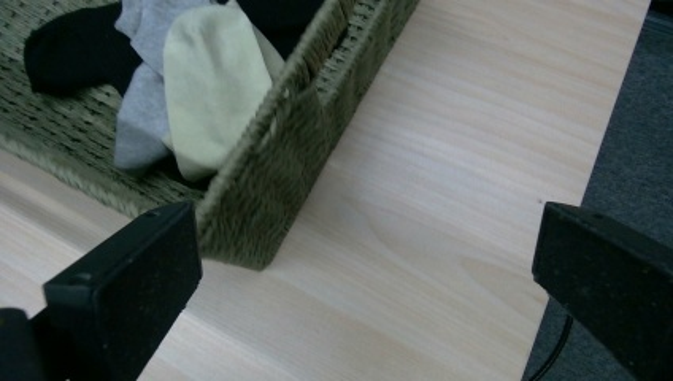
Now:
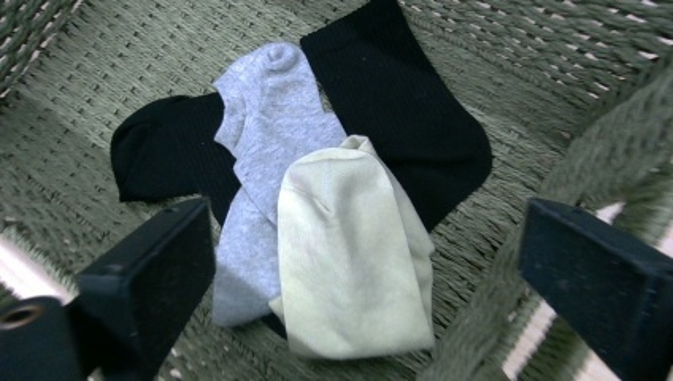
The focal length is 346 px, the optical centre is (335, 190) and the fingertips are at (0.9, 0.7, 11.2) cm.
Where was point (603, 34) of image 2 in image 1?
out of view
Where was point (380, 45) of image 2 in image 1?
out of view
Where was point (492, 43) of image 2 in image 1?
out of view
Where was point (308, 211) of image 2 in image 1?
[184, 47]
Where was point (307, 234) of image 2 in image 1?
[184, 64]
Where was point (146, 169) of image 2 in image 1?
[58, 66]
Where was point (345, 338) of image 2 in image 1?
[220, 143]
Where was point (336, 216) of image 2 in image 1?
[203, 43]
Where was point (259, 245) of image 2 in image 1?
[153, 97]
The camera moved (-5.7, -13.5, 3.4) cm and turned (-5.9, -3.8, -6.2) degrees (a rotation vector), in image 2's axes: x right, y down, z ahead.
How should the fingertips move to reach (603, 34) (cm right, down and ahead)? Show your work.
In image 1: out of view, so can't triangulate
Estimated depth ≈ 16.9 cm
Right of the camera = (x - centre x) * depth / focal length = (603 - 335) * 16.9 / 346 = 13.1 cm
Down from the camera = (y - centre y) * depth / focal length = (34 - 190) * 16.9 / 346 = -7.6 cm
Offset = (right, down, depth) - fingertips = (13.1, -7.6, 16.9) - (0.9, 0.7, 11.2) = (12.2, -8.3, 5.7) cm
Between the fingers? no
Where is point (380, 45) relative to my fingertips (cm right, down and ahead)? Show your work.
In image 1: out of view, so can't triangulate
Estimated depth ≈ 23.7 cm
Right of the camera = (x - centre x) * depth / focal length = (380 - 335) * 23.7 / 346 = 3.1 cm
Down from the camera = (y - centre y) * depth / focal length = (45 - 190) * 23.7 / 346 = -9.9 cm
Offset = (right, down, depth) - fingertips = (3.1, -9.9, 23.7) - (0.9, 0.7, 11.2) = (2.2, -10.6, 12.5) cm
Between the fingers? no
